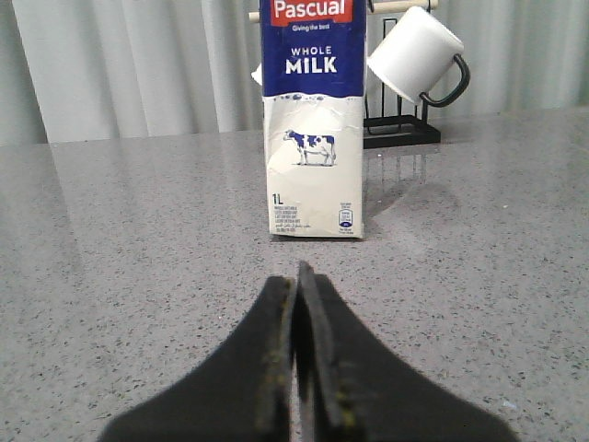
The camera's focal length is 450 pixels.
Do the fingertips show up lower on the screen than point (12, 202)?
yes

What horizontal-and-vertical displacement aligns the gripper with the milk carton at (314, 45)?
2cm right, 6cm up

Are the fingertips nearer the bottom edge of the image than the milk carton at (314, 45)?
yes

